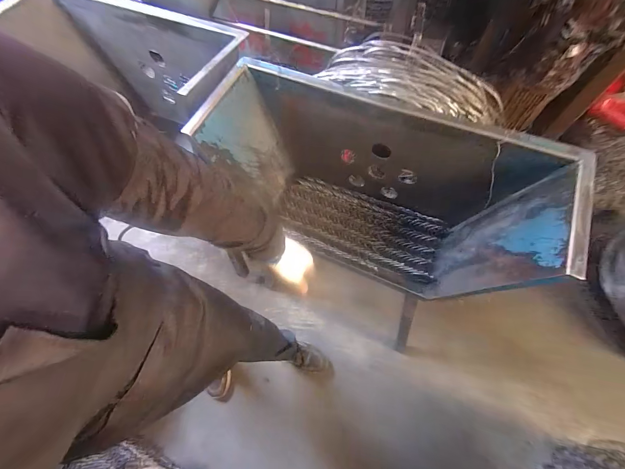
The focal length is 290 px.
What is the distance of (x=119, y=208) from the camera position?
265mm

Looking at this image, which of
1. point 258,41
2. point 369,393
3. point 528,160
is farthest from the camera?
point 369,393

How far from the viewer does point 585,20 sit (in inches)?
24.71

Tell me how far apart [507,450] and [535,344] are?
399 mm

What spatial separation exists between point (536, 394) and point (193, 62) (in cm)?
167.7

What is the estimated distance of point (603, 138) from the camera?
1.077m

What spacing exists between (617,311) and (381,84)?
4.649ft

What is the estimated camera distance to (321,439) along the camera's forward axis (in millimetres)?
1116

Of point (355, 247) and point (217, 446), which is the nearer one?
point (355, 247)

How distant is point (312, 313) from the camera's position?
1.293m

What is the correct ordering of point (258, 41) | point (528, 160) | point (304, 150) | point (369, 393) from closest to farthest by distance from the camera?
point (528, 160) → point (304, 150) → point (258, 41) → point (369, 393)

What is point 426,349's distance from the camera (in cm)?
124.5

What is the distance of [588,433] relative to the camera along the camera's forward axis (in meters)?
1.025

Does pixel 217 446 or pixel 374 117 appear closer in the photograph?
pixel 374 117

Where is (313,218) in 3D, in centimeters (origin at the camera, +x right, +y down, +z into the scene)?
(0.5, -4.8, 87.7)

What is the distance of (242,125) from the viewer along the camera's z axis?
2.300ft

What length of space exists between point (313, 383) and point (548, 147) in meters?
1.100

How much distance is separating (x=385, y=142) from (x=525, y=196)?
0.318 meters

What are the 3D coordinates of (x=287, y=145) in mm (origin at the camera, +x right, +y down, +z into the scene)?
(-71, -254, 834)

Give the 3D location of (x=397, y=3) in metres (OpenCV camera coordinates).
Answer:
(0.300, -0.809, 1.018)

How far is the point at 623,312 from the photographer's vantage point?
3.895 feet

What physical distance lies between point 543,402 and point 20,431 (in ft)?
4.900

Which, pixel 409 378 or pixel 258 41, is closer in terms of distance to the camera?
pixel 258 41
